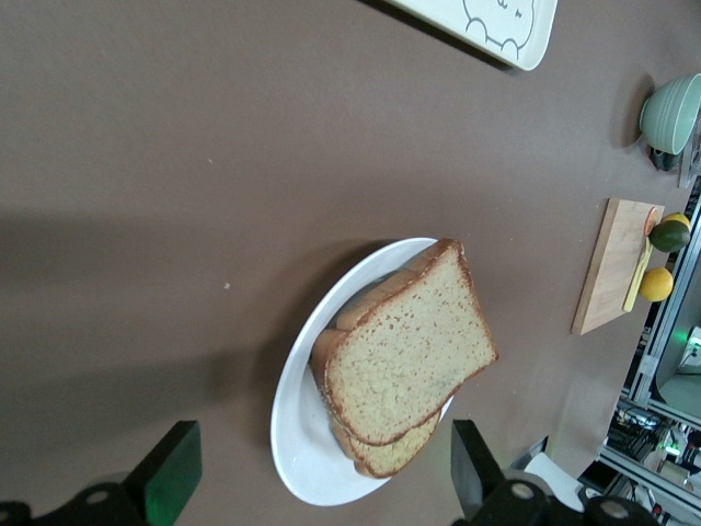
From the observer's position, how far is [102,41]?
17.7 centimetres

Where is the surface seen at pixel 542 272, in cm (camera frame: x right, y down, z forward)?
(25.4, 0.6, 56.9)

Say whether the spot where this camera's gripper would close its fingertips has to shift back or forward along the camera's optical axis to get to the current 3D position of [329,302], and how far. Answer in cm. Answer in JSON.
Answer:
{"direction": "forward", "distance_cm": 10.1}

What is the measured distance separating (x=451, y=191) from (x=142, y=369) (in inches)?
10.95

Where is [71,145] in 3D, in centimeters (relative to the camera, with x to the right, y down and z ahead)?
(-12.1, -5.2, 18.0)

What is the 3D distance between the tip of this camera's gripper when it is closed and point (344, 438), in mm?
176

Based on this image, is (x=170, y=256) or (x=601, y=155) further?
(x=601, y=155)

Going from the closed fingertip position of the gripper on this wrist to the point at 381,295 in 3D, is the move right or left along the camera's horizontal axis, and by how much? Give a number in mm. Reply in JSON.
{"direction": "right", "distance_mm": 29}

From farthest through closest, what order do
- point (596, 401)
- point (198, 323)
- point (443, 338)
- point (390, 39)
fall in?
point (596, 401), point (443, 338), point (390, 39), point (198, 323)

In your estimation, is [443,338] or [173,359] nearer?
[173,359]

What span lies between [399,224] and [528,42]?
0.702ft

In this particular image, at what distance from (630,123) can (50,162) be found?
749 mm

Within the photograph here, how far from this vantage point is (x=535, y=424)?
29.17 inches

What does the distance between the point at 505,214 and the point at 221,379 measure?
13.23 inches

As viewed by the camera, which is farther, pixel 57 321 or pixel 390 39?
pixel 390 39

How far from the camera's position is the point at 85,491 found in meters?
0.10

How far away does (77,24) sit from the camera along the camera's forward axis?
0.558 feet

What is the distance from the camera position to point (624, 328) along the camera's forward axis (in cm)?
102.3

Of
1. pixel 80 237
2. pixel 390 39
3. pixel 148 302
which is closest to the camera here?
pixel 80 237

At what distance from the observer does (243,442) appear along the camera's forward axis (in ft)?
0.95

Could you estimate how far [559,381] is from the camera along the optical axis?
771 millimetres

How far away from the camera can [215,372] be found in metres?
0.26

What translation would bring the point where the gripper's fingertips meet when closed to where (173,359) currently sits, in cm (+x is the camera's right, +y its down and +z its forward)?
(-9.2, -1.0, 7.4)

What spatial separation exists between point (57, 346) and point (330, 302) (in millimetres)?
143

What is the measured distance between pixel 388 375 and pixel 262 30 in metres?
0.22

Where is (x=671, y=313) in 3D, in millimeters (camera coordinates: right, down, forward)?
(1236, 179, 1635)

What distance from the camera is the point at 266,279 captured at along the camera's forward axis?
26.8cm
